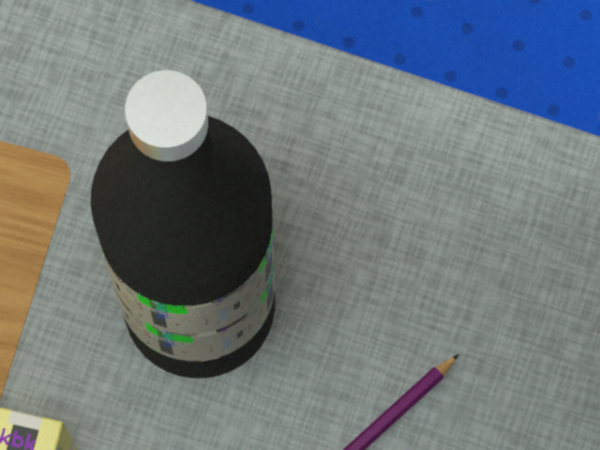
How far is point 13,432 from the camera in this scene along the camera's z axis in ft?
3.299

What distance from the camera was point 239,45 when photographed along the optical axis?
3.720 feet

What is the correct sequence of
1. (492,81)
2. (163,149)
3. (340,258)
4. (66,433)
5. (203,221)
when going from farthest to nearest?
(492,81)
(340,258)
(66,433)
(203,221)
(163,149)

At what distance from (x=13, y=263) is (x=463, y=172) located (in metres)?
0.232

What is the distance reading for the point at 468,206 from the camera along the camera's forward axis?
111.0cm

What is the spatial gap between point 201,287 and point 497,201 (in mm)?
246

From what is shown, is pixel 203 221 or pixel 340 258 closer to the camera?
pixel 203 221

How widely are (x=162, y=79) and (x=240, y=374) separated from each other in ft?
1.002

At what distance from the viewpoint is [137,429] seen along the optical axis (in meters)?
1.078

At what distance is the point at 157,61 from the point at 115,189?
25.3 centimetres

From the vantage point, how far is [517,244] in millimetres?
1105

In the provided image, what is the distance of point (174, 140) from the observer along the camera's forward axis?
0.803m

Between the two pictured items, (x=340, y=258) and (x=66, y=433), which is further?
(x=340, y=258)

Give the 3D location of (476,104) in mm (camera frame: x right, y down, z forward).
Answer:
(91, -62, 1125)

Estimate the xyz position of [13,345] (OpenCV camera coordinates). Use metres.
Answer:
(-0.142, 0.060, 1.088)

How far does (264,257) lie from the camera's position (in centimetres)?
94.8

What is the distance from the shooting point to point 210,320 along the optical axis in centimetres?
97.1

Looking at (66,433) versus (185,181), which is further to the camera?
(66,433)

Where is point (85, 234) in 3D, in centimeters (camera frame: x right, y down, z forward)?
(-10.8, 0.5, 110.6)

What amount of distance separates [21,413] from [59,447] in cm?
2.4

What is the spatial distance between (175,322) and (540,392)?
21.2 cm

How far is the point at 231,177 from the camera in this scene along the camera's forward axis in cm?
88.1

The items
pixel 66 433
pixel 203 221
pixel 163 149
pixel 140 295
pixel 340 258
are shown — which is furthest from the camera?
pixel 340 258
